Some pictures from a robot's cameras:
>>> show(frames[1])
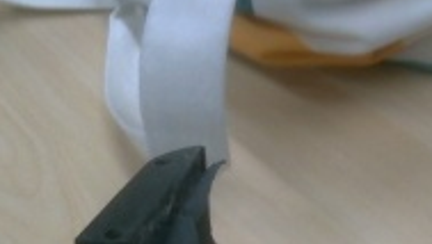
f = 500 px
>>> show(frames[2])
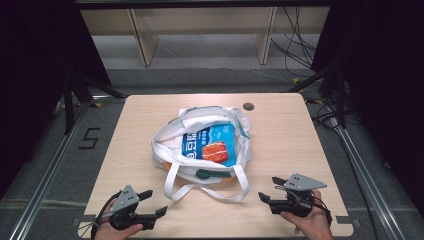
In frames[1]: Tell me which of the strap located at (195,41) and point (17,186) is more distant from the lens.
point (17,186)
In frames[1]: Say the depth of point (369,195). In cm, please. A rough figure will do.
18
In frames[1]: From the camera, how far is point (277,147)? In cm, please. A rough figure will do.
21
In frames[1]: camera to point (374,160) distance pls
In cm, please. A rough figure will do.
19
